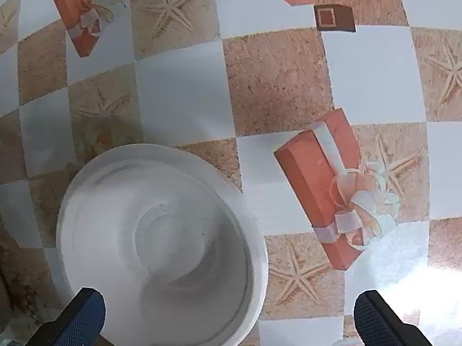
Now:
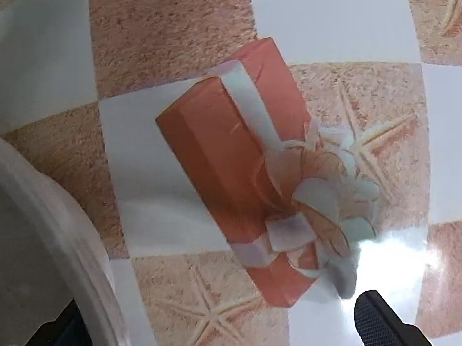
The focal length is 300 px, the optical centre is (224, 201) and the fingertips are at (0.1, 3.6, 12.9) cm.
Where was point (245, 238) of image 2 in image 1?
[323, 224]
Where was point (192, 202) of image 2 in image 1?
[293, 203]
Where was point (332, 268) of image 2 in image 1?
[371, 245]
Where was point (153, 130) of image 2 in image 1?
[272, 159]
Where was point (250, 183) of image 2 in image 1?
[327, 193]
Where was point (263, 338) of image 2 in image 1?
[328, 293]
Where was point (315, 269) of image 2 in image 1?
[362, 245]
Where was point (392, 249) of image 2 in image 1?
[407, 234]
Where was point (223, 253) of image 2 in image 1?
[309, 234]
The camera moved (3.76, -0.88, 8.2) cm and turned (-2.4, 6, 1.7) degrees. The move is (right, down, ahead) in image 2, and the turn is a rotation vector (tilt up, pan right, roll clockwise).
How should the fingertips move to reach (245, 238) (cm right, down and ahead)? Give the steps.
Same point in image 1: (323, 224)
Lens distortion: too large to triangulate
Depth by eye ~ 11.9 cm
Right of the camera = (x - centre x) * depth / focal length = (245 - 224) * 11.9 / 300 = 0.8 cm
Down from the camera = (y - centre y) * depth / focal length = (238 - 201) * 11.9 / 300 = 1.5 cm
From the fingertips = (right, down, depth) - fingertips = (0.8, 1.5, 11.9) - (0.1, 3.6, 12.9) = (0.7, -2.1, -1.0) cm
Between the fingers? no
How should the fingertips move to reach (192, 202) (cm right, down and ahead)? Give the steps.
Same point in image 1: (293, 203)
Lens distortion: small
Without the rotation = (293, 203) rotated by (2.4, -6, -1.7) degrees = (260, 189)
Parallax in x = 260 - 192 = 68 px
Pixels from centre = 260 - 224 = 36 px
Depth = (focal length * move right - pixels from centre * move ahead) / parallax = (300 * 3.76 - 36 * 8.2) / 68 = (1128 - 295.2) / 68 = 832.8 / 68 = 12.2 cm
Right of the camera = (x - centre x) * depth / focal length = (192 - 224) * 12.2 / 300 = -1.3 cm
Down from the camera = (y - centre y) * depth / focal length = (202 - 201) * 12.2 / 300 = 0.0 cm
From the fingertips = (right, down, depth) - fingertips = (-1.3, 0.0, 12.2) - (0.1, 3.6, 12.9) = (-1.4, -3.6, -0.7) cm
Between the fingers? no
